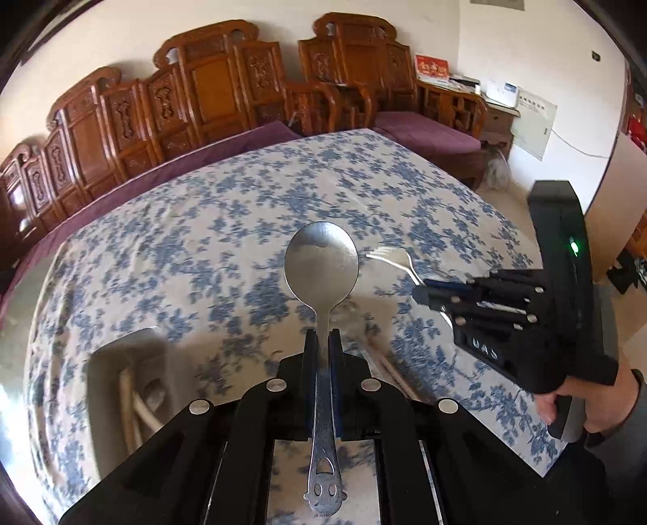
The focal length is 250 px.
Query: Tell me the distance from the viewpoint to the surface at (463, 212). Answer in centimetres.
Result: 36.8cm
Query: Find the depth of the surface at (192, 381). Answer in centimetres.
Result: 21.3cm
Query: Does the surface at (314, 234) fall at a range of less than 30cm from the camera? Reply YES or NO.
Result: YES
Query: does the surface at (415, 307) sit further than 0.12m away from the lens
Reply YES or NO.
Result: YES
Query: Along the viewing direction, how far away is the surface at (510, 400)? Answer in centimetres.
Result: 17.7cm
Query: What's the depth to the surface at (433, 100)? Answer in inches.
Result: 41.9in
